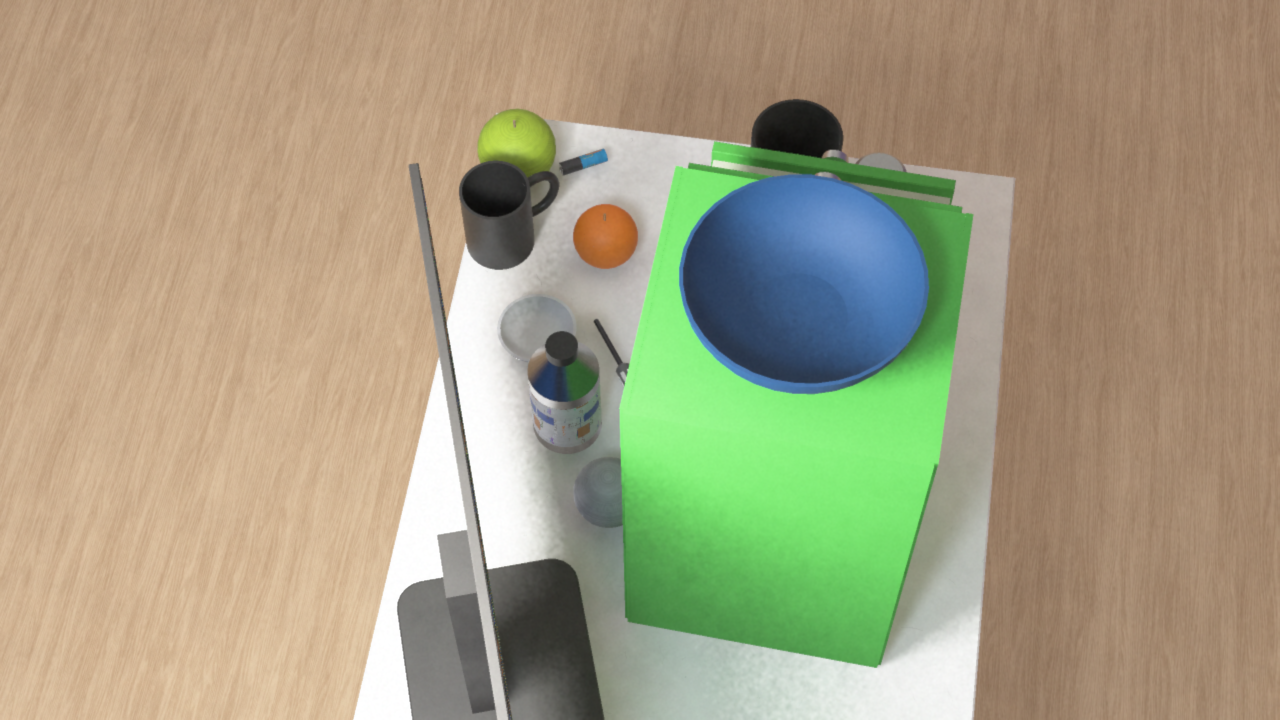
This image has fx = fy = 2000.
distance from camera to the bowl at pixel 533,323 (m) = 2.0
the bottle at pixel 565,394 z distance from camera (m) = 1.8
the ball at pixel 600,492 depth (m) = 1.8
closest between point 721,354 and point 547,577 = point 721,354
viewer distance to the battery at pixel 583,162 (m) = 2.1
